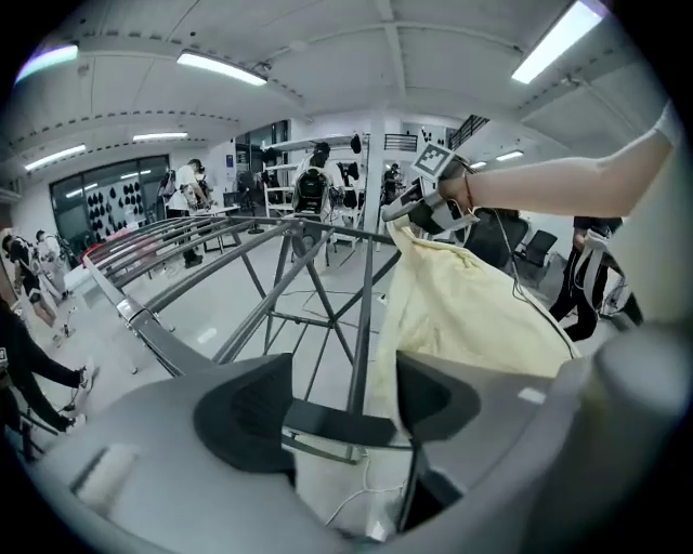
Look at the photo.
point (278, 344) vs point (405, 205), which is further away
Reply in plain English. -> Point (278, 344), it's more distant.
I want to know how far point (208, 306) is from the camera. Reply in plain English. -> 1.377 m from the camera.
Tell me the distance from the viewpoint to point (213, 340). Reply in plain English. -> The depth is 1.044 m.
In terms of distance to the camera, which is greater: point (327, 290) or point (440, 174)? Reply in plain English. -> It would be point (327, 290).
What depth does the camera see point (473, 241) at? Reply in plain English. -> Looks like 1.231 m.
